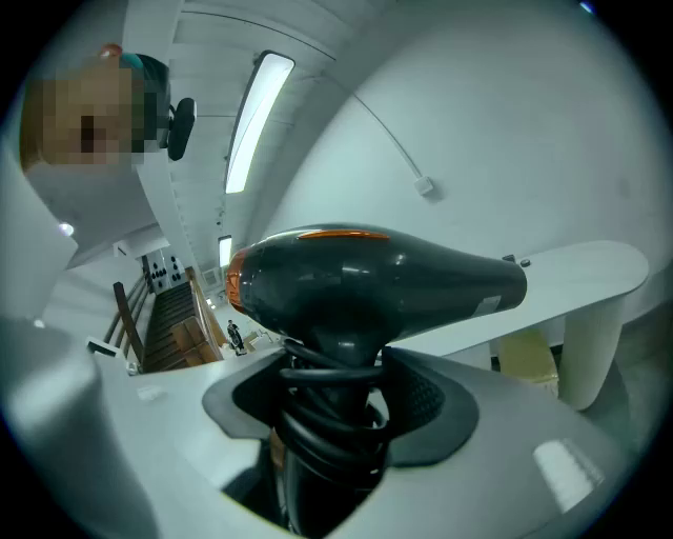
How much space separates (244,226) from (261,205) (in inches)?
26.79

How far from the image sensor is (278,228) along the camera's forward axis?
79.44 inches

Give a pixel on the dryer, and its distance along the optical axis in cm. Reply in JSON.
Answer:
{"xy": [380, 282], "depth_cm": 8.1}

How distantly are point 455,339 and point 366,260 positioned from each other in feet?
3.90

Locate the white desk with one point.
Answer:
[593, 272]

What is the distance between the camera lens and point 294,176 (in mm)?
1453

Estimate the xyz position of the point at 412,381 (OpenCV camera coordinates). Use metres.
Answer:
(0.039, 0.059, 0.066)

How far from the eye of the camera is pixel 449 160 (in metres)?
0.64

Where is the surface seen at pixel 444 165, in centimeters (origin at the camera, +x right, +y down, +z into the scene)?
(57.9, -54.3, 66.5)

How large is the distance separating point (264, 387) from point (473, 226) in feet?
3.34

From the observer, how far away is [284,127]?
1214 millimetres

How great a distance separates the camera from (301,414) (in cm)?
7.6

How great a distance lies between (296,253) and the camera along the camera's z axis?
86 mm

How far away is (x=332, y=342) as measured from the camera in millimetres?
90

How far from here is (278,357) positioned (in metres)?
0.08

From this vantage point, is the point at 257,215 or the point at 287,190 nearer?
the point at 287,190

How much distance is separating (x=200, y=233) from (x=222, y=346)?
1673 millimetres

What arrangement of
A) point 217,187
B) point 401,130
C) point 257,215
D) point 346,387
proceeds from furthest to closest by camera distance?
point 257,215
point 217,187
point 401,130
point 346,387

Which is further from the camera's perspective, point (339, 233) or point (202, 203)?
point (202, 203)
